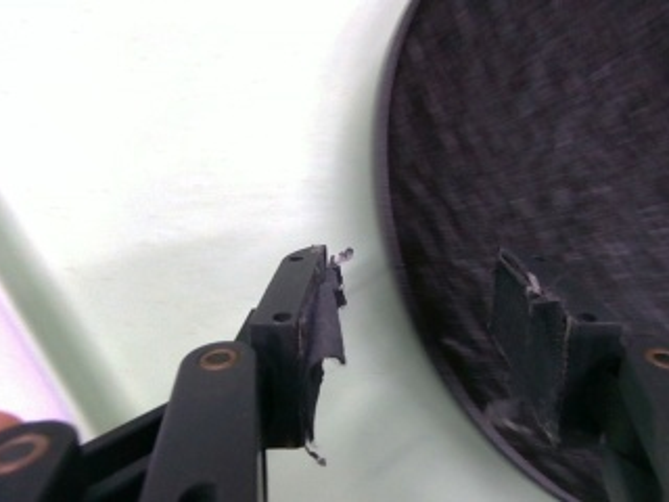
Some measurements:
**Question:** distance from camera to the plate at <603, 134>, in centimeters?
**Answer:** 14.1 centimeters

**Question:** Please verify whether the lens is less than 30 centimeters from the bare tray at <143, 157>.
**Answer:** yes

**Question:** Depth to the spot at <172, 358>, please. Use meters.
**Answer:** 0.122 meters

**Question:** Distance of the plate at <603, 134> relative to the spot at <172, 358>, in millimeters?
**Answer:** 147 millimeters

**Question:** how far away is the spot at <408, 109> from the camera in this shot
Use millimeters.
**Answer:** 119 millimeters

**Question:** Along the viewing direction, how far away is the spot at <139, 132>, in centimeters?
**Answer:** 12.9 centimeters

